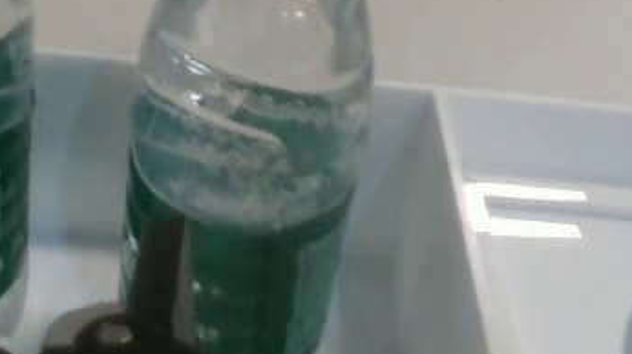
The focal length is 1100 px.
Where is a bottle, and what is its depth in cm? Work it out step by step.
Location: (251, 114)
Endpoints: (141, 63), (369, 96)
Size in the image = √((369 − 141)² + (96 − 63)²) = 230 px
Real size ≈ 5.6 cm
Distance = focal length × real size / size in the image = 1100 × 5.6 / 230 = 26.8 cm
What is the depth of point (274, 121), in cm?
25.5
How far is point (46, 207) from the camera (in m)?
0.377
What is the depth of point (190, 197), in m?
0.267
